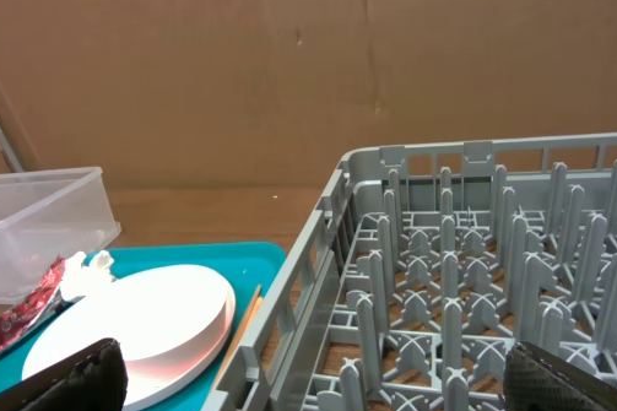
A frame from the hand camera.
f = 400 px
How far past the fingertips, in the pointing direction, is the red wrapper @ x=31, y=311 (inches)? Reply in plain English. Along the gripper's pointing direction, the red wrapper @ x=31, y=311 lies ahead of the fingertips by 10.3 inches.
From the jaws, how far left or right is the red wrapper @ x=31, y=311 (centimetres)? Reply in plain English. I need to move sideways to line up with the red wrapper @ x=31, y=311, and the move is 29.9 centimetres to the left.
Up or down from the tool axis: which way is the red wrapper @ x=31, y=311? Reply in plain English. In gripper coordinates, pointing straight at the red wrapper @ x=31, y=311 requires the gripper to move down.
